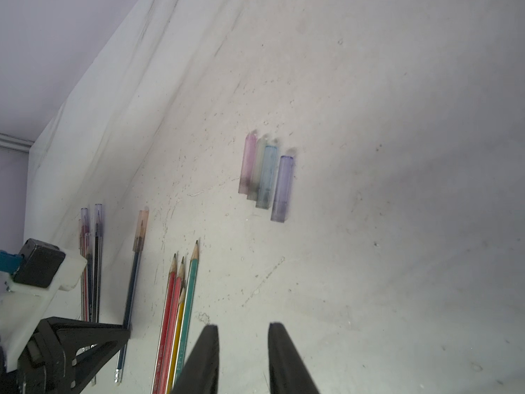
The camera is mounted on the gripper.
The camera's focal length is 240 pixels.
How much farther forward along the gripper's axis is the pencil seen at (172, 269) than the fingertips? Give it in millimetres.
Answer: 127 mm
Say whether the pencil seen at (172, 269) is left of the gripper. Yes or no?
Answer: Yes
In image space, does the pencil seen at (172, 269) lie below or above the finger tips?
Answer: Above
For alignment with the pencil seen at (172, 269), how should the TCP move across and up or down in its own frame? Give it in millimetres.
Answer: 71 mm left, then 79 mm down
